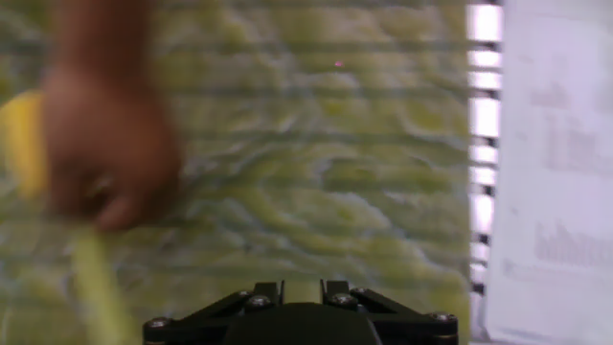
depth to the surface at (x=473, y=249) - 14.0 in
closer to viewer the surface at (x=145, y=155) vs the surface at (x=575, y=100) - The surface at (x=145, y=155)
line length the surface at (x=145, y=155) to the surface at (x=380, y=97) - 7.9 in
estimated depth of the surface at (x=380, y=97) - 14.6 in
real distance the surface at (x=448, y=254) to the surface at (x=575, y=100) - 6.4 in
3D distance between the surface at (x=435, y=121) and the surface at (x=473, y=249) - 4.4 in
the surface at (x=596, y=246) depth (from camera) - 13.7 in
